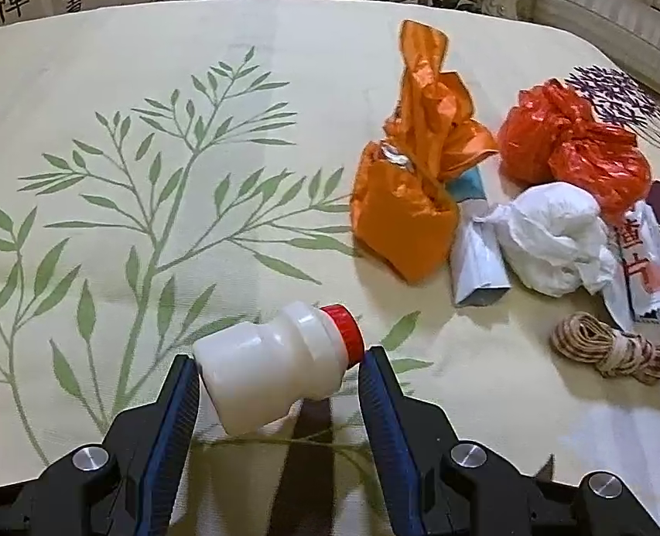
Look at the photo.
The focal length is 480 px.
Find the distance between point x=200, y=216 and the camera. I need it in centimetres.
18.4
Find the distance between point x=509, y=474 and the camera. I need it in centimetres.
7.4
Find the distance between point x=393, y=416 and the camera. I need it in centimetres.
9.3
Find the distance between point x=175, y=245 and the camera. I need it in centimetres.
17.3
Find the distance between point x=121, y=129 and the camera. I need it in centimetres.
22.0
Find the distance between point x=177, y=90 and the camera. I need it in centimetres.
24.8
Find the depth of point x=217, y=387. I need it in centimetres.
10.3
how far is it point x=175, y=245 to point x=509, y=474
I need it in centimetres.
14.2
